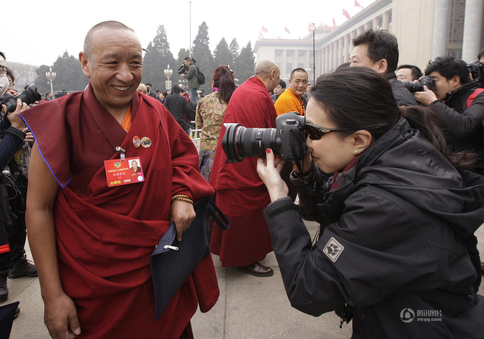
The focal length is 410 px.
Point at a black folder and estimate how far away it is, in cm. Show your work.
Pixel: (182, 252)
Edges: (155, 317), (213, 203)
Size in pixels = √((213 - 155)² + (317 - 203)²) = 128 px
Real size ≈ 39.8 cm
Depth = focal length × real size / size in pixels = 410 × 39.8 / 128 = 127.5 cm
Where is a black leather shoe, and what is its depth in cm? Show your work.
Pixel: (257, 270)
Edges: (239, 268), (273, 272)
Size in pixels = √((273 - 239)² + (272 - 268)²) = 34 px
Real size ≈ 20.1 cm
Depth = focal length × real size / size in pixels = 410 × 20.1 / 34 = 242.4 cm
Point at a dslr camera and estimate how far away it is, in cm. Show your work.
Pixel: (266, 139)
Edges: (222, 145), (304, 134)
Size in pixels = √((304 - 222)² + (145 - 134)²) = 83 px
Real size ≈ 24.4 cm
Depth = focal length × real size / size in pixels = 410 × 24.4 / 83 = 120.5 cm
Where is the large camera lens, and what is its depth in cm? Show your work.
Pixel: (246, 142)
Edges: (222, 144), (275, 139)
Size in pixels = √((275 - 222)² + (144 - 139)²) = 53 px
Real size ≈ 15.9 cm
Depth = focal length × real size / size in pixels = 410 × 15.9 / 53 = 123.0 cm
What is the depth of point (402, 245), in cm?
91.1
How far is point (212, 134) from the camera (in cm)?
295.5
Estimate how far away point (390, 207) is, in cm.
90.9
